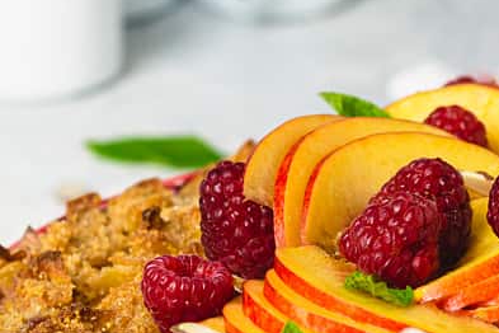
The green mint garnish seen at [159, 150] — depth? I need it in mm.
825 millimetres.
